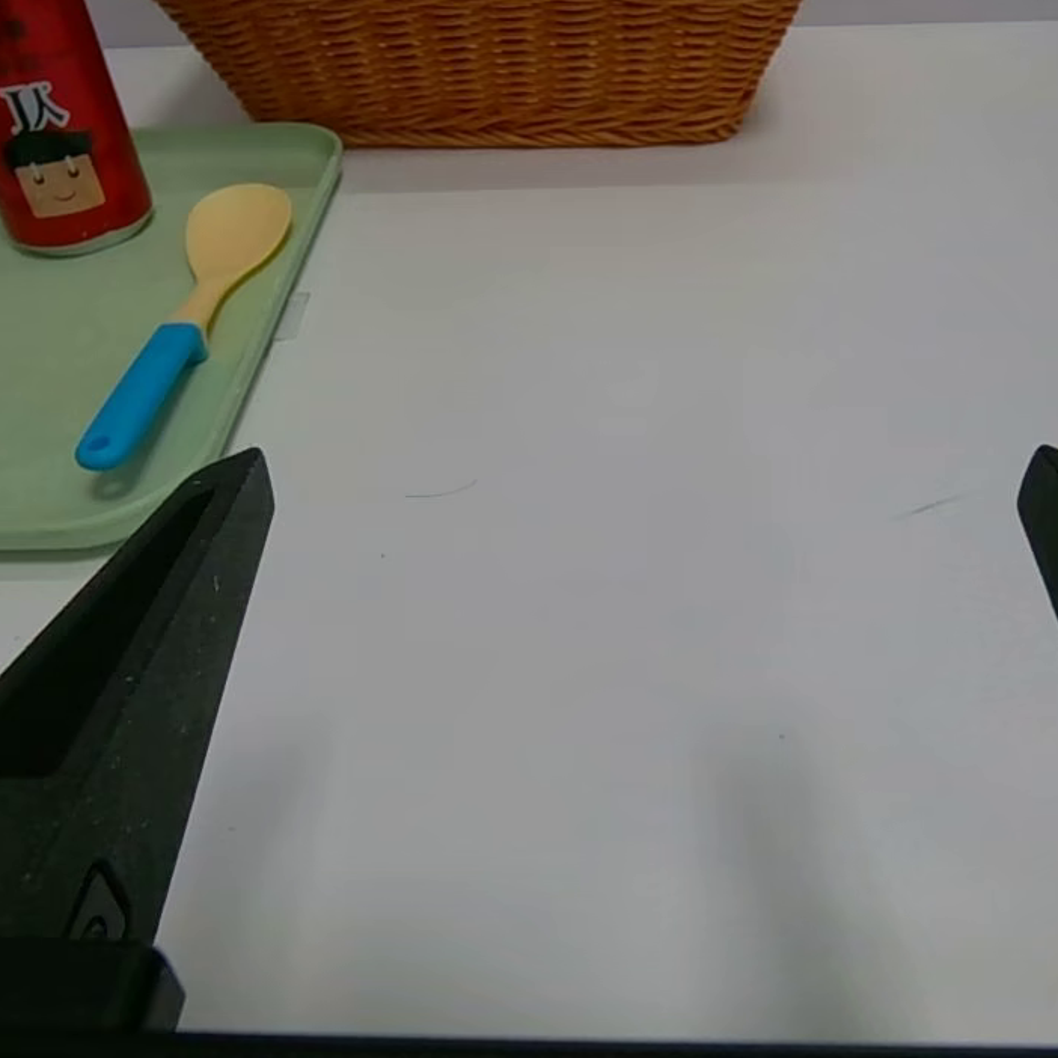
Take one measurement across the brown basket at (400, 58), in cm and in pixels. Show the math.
True span ~ 23.9 cm
Edge pixels: (207, 59), (769, 59)
Span in the image = 769 - 207 = 562 px
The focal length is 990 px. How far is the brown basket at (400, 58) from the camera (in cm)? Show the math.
Depth = focal length * true span / span in the image = 990 * 23.9 / 562 = 42.1 cm
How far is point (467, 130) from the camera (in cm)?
44.4
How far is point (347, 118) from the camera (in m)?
0.440
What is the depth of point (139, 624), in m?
0.097
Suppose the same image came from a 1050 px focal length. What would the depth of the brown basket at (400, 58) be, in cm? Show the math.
Depth = focal length * true span / span in the image = 1050 * 23.9 / 562 = 44.7 cm
